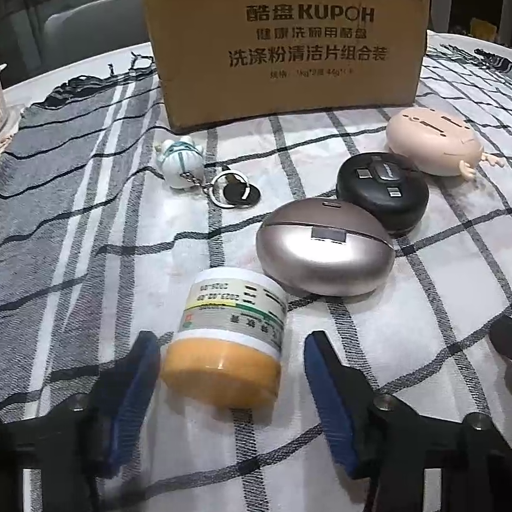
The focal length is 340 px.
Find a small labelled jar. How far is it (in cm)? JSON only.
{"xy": [224, 349], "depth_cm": 9.7}
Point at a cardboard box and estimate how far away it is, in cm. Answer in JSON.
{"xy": [257, 24], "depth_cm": 19.4}
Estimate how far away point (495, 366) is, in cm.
11.1
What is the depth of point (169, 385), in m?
0.107
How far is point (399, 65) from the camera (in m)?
0.230
